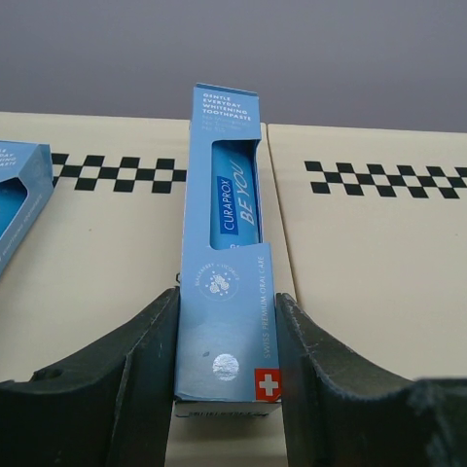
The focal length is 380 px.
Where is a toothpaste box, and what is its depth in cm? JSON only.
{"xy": [228, 375], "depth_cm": 12.2}
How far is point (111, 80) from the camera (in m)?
0.335
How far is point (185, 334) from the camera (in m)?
0.128
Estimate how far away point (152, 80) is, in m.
0.338
